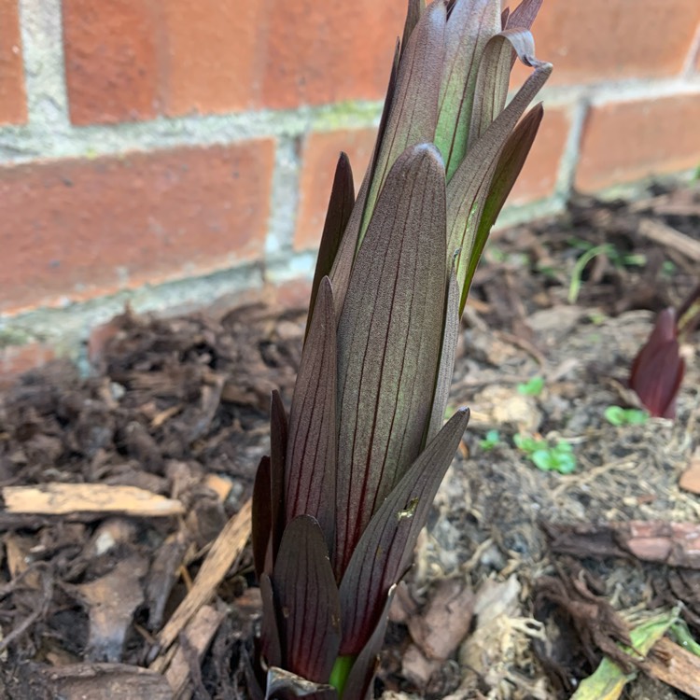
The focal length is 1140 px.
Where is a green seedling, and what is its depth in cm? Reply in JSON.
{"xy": [547, 454], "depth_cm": 34.6}
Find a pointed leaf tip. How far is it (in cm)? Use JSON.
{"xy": [390, 343], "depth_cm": 23.3}
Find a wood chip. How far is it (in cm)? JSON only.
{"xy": [208, 577], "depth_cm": 29.9}
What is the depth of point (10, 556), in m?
0.293
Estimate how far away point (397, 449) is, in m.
0.240
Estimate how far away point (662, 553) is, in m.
0.311
